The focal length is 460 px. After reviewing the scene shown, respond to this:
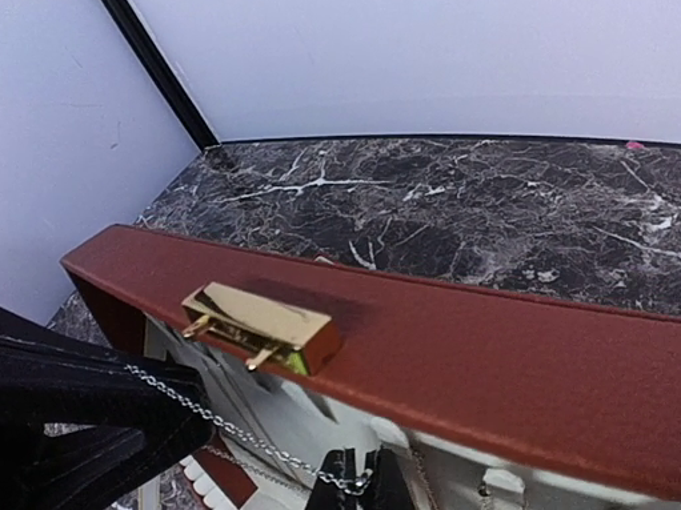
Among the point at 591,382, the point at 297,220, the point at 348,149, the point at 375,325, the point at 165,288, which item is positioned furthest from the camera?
the point at 348,149

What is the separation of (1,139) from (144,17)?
31.8 centimetres

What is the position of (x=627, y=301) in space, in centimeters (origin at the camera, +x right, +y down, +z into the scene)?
(19.7, 3.4, 27.2)

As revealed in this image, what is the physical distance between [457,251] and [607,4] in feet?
0.854

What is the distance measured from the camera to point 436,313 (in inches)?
2.80

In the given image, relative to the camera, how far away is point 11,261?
1.987ft

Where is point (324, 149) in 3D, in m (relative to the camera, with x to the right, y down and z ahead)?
(-0.022, -0.140, 0.598)

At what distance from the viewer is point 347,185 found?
0.515 meters

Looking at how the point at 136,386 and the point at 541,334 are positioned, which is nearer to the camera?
the point at 541,334

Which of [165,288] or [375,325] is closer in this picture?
[375,325]

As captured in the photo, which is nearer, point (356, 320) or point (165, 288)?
point (356, 320)

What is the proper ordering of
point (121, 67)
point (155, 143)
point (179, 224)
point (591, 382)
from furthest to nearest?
1. point (155, 143)
2. point (121, 67)
3. point (179, 224)
4. point (591, 382)

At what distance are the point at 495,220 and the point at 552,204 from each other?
0.053 m

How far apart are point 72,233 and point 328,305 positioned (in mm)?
756

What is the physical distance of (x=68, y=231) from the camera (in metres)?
0.680

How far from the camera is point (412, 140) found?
0.526 meters

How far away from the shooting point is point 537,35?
37.1 centimetres

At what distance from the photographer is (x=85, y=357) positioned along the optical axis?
0.090 metres

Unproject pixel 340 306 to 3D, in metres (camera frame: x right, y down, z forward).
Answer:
(0.000, 0.009, 0.081)

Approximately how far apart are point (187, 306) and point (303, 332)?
3.3 cm

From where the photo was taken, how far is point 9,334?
8.7 cm

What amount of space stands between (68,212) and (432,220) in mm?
605

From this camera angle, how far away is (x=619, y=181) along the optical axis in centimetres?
34.4
